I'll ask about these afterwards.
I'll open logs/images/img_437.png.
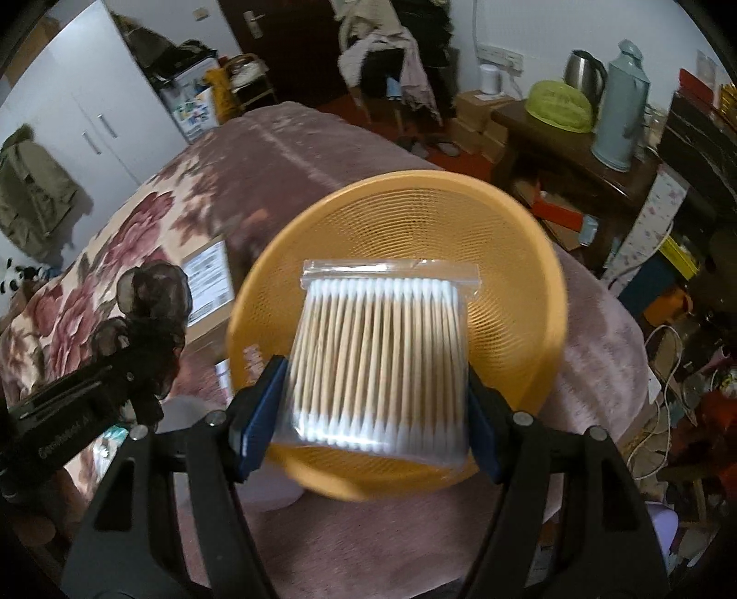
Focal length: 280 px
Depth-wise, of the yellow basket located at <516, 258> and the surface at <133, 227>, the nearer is the yellow basket located at <516, 258>.
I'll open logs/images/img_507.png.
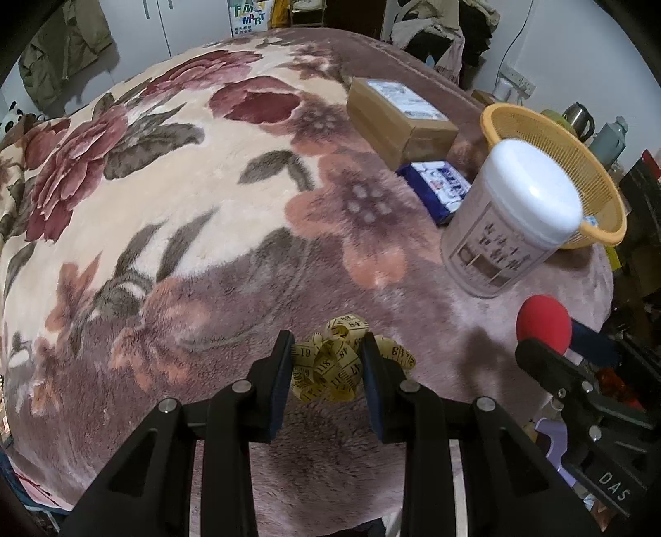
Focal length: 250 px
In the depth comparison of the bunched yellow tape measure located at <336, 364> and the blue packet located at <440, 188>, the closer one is the bunched yellow tape measure.
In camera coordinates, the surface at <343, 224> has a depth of 26.8 cm.
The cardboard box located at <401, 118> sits 26.4 cm from the camera.
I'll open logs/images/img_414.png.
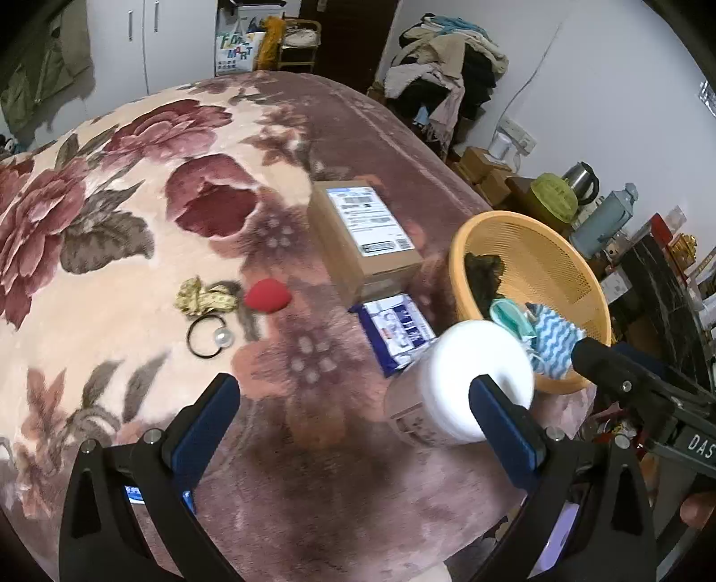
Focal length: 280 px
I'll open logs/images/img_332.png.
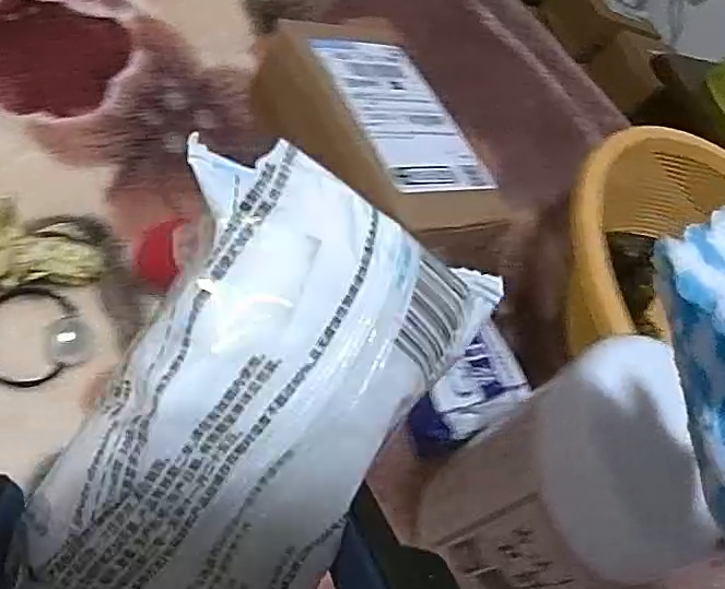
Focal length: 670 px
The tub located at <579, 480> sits 23.3 cm from the camera.
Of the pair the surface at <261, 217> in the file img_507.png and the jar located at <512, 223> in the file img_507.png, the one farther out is the surface at <261, 217> in the file img_507.png.
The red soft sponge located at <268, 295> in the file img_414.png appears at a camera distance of 30.3 cm.
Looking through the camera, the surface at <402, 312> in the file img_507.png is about 22.7 cm away.
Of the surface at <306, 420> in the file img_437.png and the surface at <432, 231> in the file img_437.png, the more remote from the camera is the surface at <432, 231> in the file img_437.png.
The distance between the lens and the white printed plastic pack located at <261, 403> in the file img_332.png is 9.4 cm.
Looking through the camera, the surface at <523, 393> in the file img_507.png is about 18.3 cm away.
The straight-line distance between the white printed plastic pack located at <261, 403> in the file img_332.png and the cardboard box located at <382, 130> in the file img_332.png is 30.7 cm.
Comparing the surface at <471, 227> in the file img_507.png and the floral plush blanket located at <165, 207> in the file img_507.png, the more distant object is the floral plush blanket located at <165, 207> in the file img_507.png.
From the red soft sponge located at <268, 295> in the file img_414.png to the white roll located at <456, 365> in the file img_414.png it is 21.4 cm.
